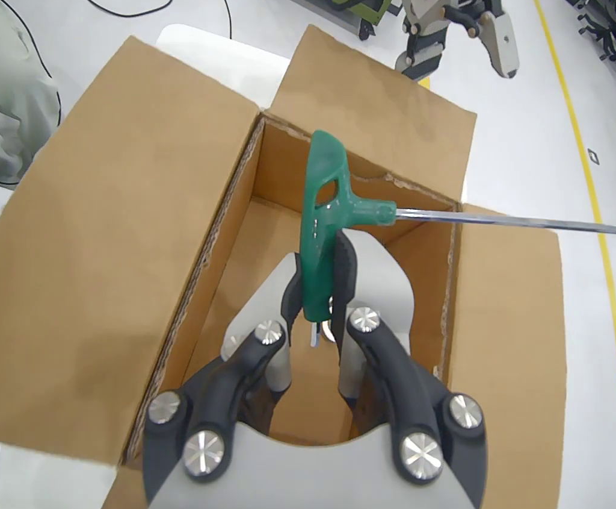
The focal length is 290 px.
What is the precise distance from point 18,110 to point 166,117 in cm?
64.5

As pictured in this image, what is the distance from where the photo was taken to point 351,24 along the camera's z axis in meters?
1.433

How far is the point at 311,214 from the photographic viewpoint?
0.406 feet

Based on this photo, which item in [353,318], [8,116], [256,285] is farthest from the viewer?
[8,116]

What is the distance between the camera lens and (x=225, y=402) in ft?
0.220

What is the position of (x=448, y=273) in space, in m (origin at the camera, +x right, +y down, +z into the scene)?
(0.135, 0.019, 0.272)

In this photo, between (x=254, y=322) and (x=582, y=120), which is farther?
(x=582, y=120)

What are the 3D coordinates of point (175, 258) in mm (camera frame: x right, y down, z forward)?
(-100, 4, 218)

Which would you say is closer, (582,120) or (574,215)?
(574,215)

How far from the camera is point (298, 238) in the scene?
16.27 inches

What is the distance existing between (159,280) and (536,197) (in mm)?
2114

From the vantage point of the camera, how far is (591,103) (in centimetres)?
224.4

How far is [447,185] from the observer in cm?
31.0

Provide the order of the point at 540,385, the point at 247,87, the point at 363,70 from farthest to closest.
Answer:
the point at 247,87
the point at 363,70
the point at 540,385

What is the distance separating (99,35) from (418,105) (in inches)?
51.39

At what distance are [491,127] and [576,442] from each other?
1791 mm

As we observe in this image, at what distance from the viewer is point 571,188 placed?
5.871 ft

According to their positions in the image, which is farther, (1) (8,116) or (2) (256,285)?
(1) (8,116)

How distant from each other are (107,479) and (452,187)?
19.23 inches

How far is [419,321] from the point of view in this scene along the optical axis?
282mm

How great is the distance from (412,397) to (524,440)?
25.7cm

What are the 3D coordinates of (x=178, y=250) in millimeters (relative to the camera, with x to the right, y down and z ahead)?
(-99, -2, 220)

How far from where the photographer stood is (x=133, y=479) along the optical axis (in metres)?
0.180
